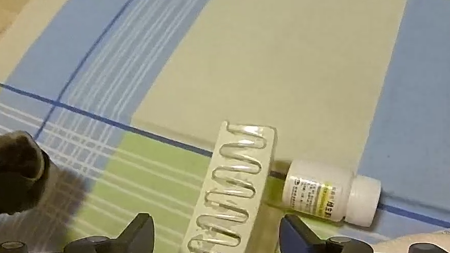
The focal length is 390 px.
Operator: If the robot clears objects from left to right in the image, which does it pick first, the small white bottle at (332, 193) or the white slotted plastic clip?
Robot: the white slotted plastic clip
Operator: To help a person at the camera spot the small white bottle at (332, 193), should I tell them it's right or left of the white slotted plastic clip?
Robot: right
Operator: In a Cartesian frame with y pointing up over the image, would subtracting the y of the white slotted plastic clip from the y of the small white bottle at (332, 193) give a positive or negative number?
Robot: positive
